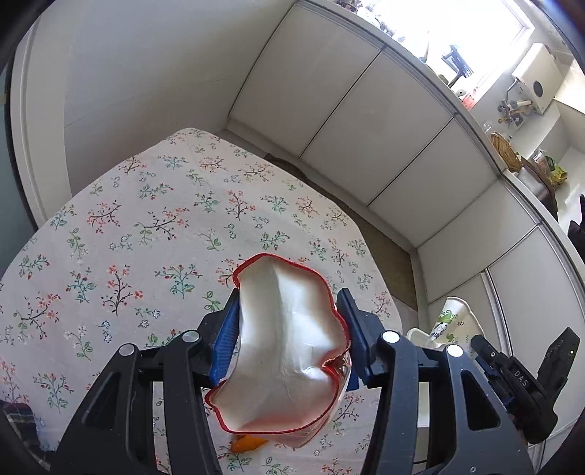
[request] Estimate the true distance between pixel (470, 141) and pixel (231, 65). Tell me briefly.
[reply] ~104.0 cm
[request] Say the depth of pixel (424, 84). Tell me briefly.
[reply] Somewhere near 62.8 cm.
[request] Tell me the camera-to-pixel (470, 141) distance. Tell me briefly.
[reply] Close to 70.2 cm.
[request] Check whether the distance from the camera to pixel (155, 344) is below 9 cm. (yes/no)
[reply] No
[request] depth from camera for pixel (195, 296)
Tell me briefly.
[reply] The camera is 24.4 cm from pixel (195, 296).
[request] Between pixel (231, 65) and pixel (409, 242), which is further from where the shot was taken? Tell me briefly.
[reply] Pixel (409, 242) is more distant.
